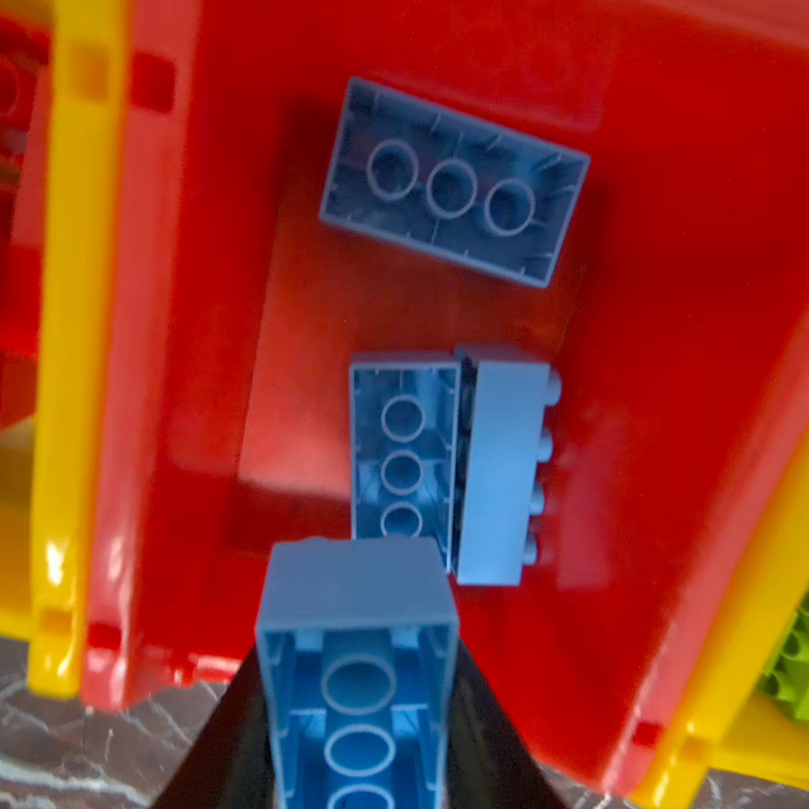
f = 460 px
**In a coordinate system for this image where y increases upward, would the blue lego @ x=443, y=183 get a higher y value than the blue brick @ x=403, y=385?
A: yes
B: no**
A

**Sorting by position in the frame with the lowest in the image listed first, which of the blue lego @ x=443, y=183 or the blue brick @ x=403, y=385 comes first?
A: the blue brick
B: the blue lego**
A

